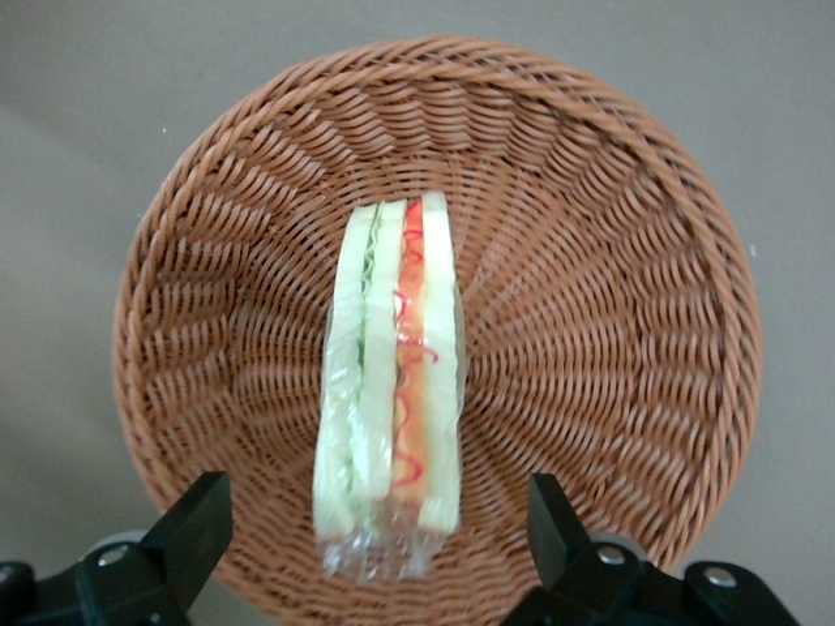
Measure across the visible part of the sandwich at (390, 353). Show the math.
Real span ≈ 15.0 cm
Edge pixels: (383, 577), (396, 201)
Span in pixels = sqrt((396 - 383)^2 + (577 - 201)^2) = 376 px
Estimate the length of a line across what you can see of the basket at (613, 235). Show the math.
Real span ≈ 28.7 cm
Edge pixels: (114, 331), (759, 331)
Span in pixels = 759 - 114 = 645 px
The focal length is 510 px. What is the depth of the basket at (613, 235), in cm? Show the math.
Depth = focal length * real span / span in pixels = 510 * 28.7 / 645 = 22.7 cm
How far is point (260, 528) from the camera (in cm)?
26.9
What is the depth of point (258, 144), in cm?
22.1
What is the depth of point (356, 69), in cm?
20.8
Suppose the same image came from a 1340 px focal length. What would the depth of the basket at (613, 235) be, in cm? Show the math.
Depth = focal length * real span / span in pixels = 1340 * 28.7 / 645 = 59.6 cm
